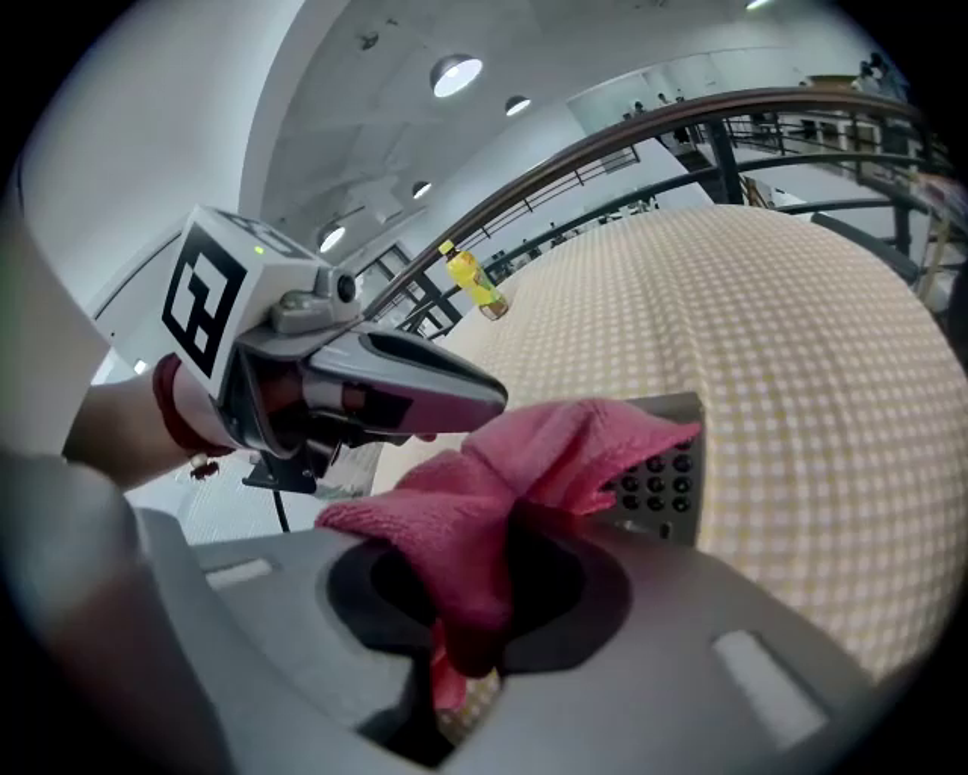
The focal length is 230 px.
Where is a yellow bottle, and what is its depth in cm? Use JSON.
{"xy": [465, 270], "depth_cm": 47.6}
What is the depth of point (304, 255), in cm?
10.6
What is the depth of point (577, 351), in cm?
32.1
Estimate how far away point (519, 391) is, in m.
0.350
